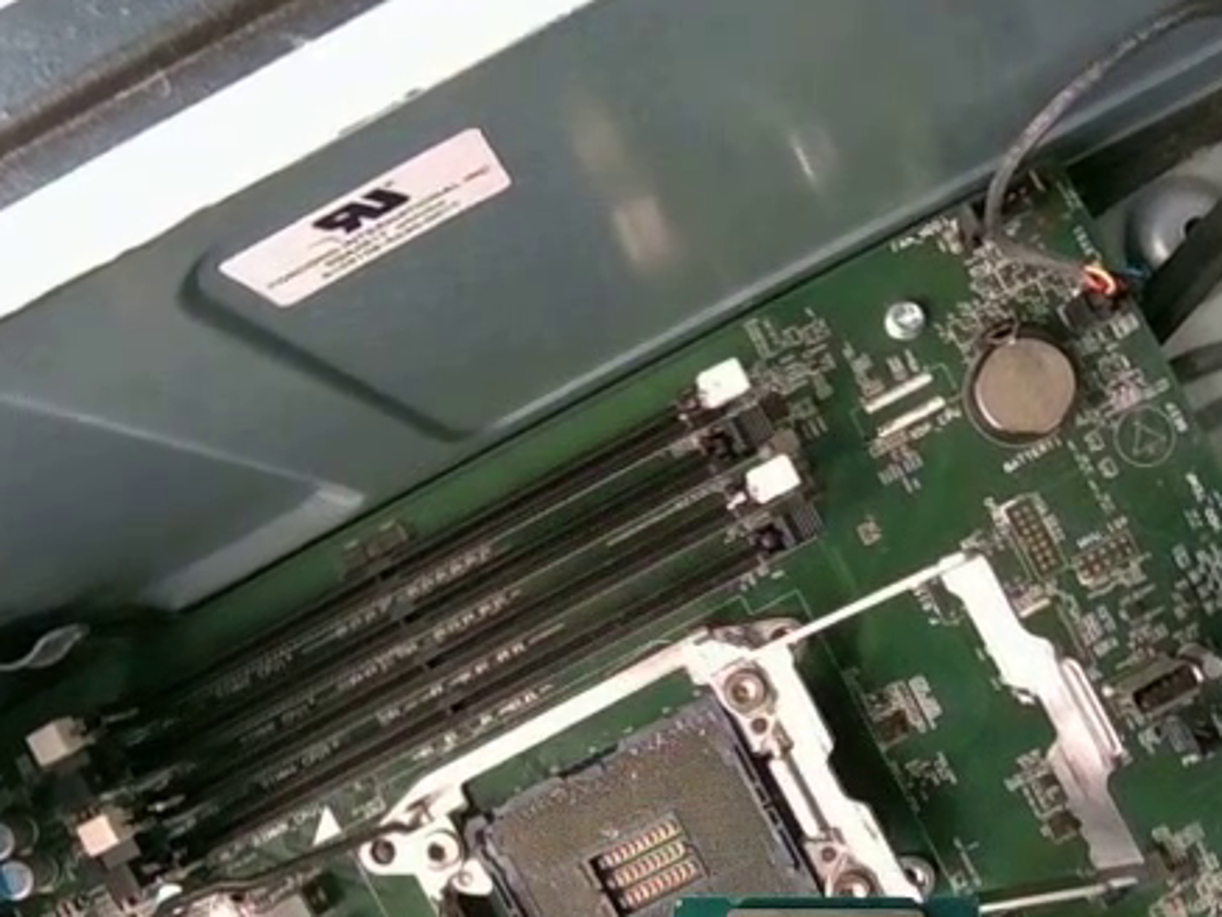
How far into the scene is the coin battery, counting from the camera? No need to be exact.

roughly 22 cm

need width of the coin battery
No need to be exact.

roughly 2 cm

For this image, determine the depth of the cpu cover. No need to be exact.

roughly 23 cm

